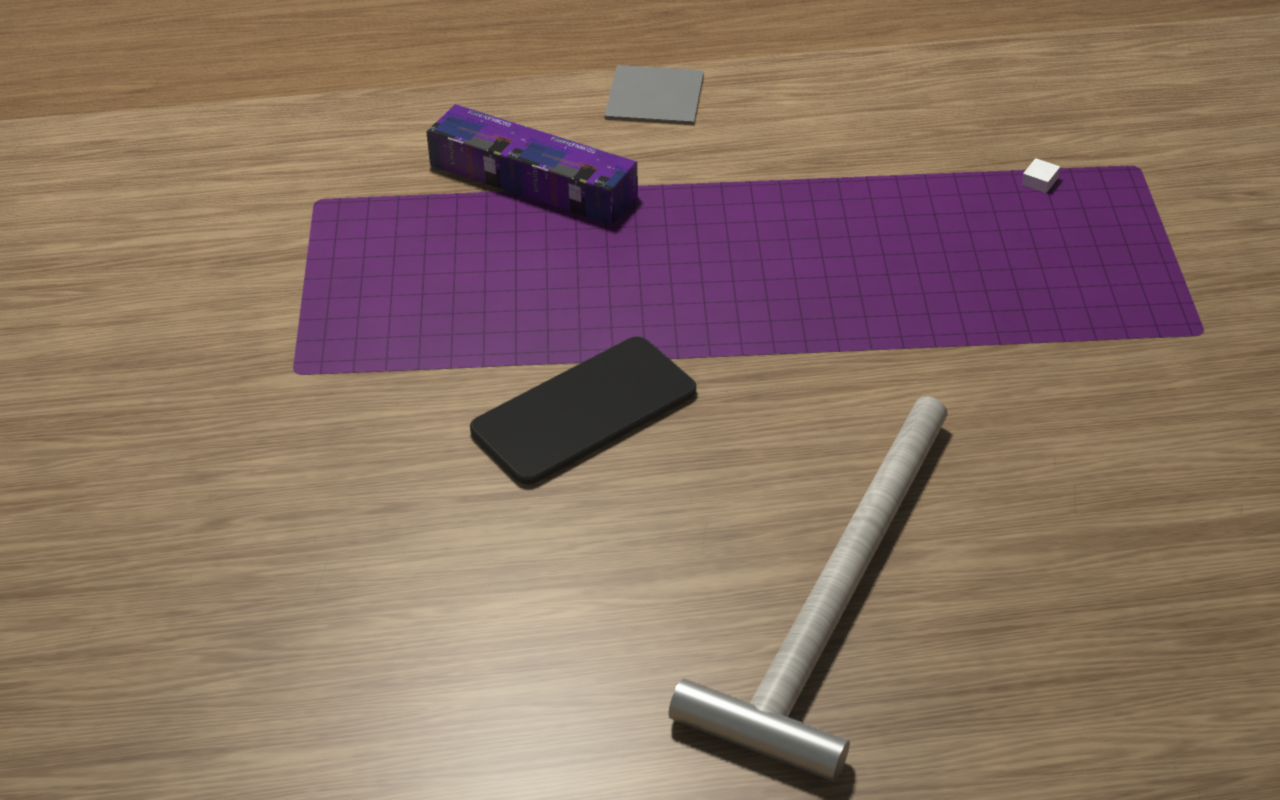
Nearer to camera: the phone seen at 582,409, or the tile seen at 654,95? phone
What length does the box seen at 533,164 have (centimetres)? 19
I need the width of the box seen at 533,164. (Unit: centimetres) 6
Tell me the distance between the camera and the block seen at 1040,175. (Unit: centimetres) 157
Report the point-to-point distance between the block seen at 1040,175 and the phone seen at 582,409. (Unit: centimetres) 46
